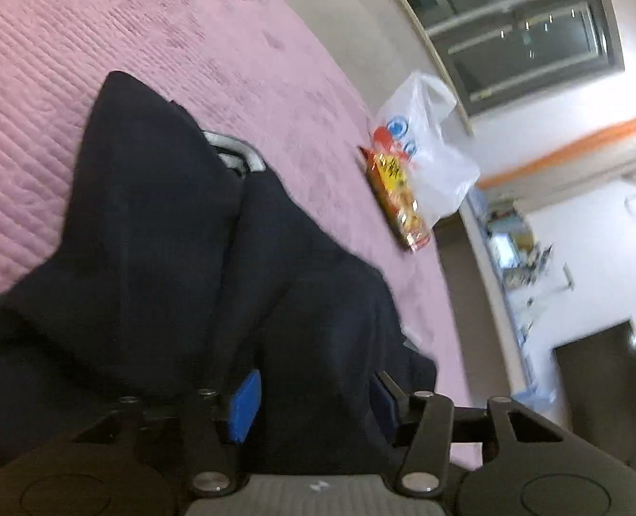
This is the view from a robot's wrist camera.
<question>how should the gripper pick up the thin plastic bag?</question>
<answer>pinch it gently so it doesn't tear</answer>
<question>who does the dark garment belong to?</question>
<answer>i can't tell who owns it from the photo.</answer>
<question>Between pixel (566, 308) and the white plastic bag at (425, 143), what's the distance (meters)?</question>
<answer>1.59 metres</answer>
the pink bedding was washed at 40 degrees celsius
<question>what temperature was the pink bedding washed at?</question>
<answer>40 degrees celsius</answer>
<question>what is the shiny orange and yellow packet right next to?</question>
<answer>a white plastic bag</answer>
